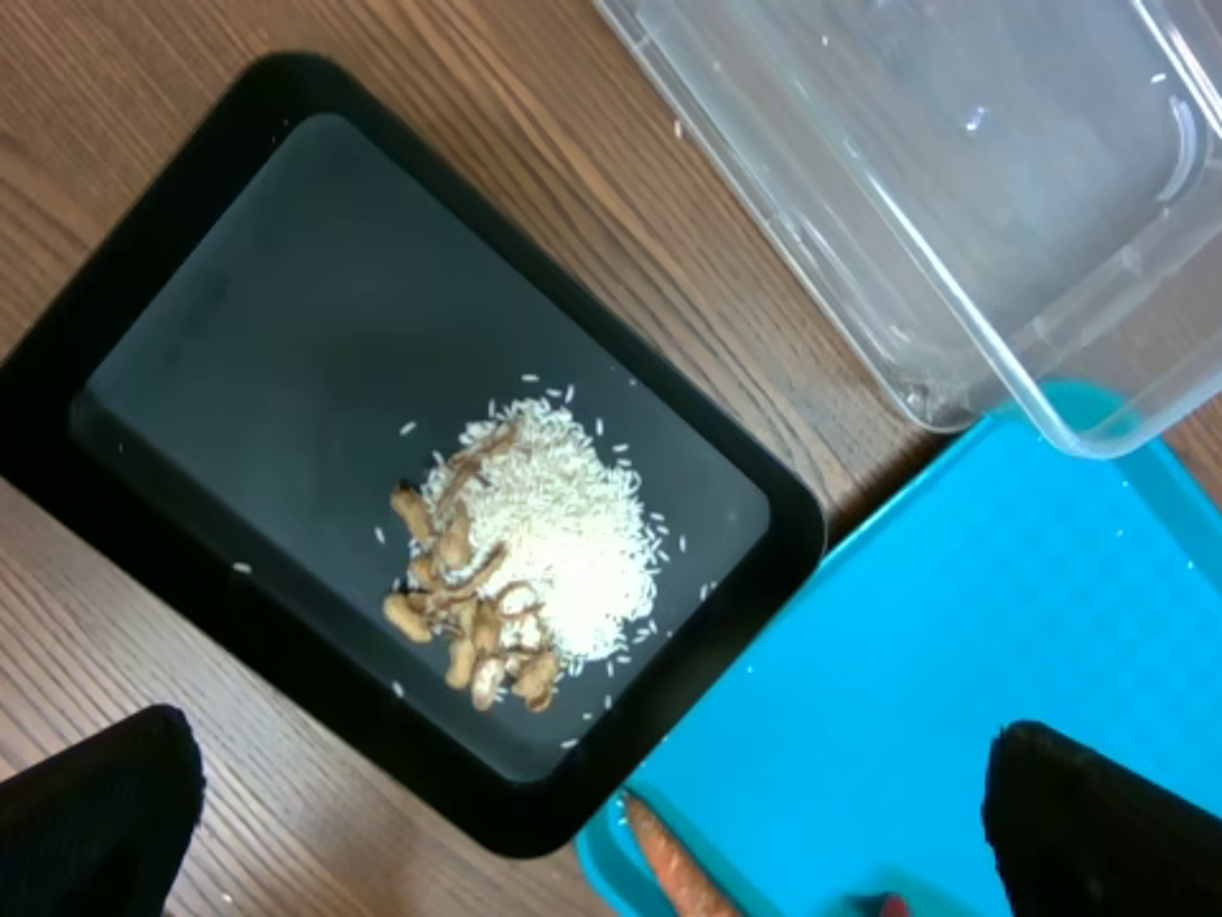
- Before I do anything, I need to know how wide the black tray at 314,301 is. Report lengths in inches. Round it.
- Approximately 11in.
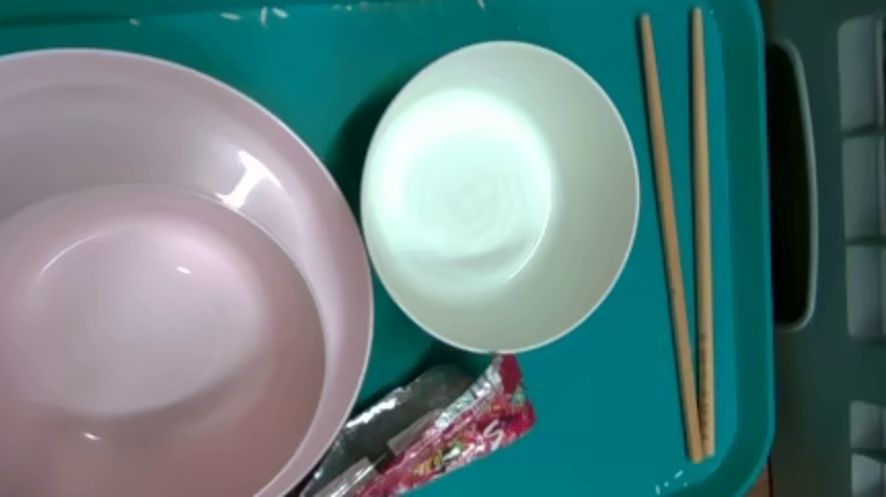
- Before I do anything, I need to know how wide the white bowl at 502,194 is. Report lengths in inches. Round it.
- Approximately 5in.
